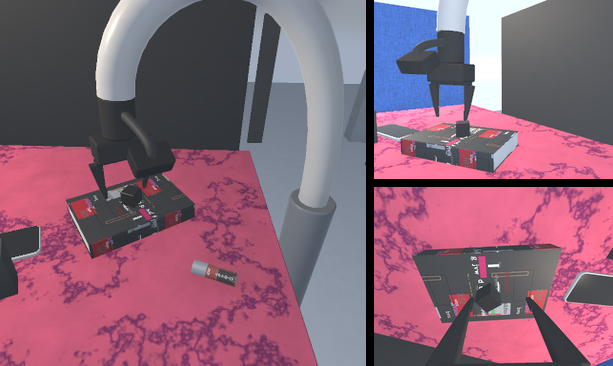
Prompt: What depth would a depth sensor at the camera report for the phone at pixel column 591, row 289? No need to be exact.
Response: 0.21 metres

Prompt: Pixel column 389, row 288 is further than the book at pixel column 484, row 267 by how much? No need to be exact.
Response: 0.05 metres

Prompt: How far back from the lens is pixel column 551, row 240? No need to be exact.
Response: 0.17 metres

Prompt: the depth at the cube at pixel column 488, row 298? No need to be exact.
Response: 0.14 metres

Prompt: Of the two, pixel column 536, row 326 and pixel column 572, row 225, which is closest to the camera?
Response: pixel column 572, row 225

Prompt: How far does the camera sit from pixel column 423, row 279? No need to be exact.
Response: 0.16 metres

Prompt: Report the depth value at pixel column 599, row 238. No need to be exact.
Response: 0.17 metres

